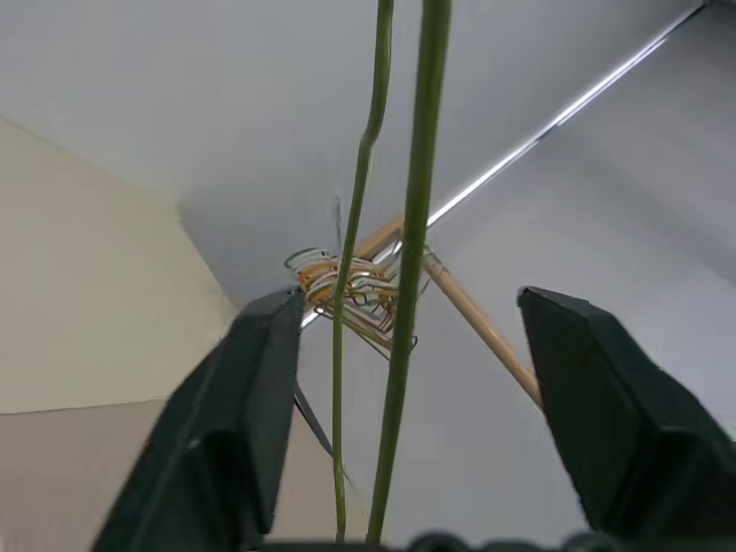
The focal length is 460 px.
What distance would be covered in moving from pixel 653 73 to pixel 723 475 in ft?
4.294

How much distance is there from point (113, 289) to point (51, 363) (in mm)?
164

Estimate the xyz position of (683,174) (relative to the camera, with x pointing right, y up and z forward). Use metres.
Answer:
(0.728, 0.239, 1.022)

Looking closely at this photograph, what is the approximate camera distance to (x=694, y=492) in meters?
0.065

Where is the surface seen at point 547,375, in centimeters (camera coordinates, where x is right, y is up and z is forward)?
(3.7, -2.0, 9.2)

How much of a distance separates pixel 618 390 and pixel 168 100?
68.1 centimetres

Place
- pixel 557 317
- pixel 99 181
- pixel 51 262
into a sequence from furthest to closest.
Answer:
pixel 99 181, pixel 51 262, pixel 557 317

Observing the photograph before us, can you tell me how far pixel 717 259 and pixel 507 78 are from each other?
0.603 meters

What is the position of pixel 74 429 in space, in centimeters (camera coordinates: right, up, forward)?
(-20.8, -10.8, 31.9)

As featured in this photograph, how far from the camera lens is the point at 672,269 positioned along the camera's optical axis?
1.003 metres

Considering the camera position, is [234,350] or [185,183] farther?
[185,183]

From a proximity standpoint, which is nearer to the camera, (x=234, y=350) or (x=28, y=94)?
(x=234, y=350)

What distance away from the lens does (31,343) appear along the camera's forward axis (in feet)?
1.116

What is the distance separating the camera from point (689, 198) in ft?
3.316

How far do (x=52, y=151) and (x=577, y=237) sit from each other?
105.8cm

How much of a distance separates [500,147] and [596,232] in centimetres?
32.7

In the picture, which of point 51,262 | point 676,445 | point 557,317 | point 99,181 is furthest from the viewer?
point 99,181

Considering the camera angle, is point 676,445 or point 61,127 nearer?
point 676,445

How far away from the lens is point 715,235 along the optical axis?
980 millimetres

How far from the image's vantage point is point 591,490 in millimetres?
74

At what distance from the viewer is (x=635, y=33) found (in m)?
1.097

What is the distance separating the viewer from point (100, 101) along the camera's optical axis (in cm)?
56.0

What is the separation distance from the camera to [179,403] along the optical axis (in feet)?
0.219
